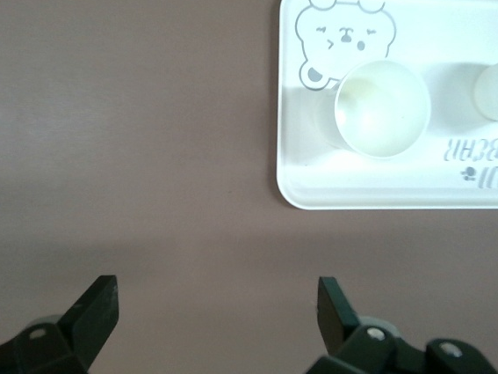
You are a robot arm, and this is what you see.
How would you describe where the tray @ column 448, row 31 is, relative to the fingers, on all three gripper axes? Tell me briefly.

Looks like 0.22 m to the right, 0.18 m up and 0.20 m forward.

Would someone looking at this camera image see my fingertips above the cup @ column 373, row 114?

No.

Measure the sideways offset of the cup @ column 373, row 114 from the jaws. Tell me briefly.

That's 0.15 m to the right.

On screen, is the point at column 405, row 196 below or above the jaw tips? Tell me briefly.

In the image, the point at column 405, row 196 is above the jaw tips.

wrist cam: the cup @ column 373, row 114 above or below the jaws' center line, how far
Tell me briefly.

Target offset 0.10 m up.

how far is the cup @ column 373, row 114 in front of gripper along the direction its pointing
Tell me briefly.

I'd say 0.19 m.

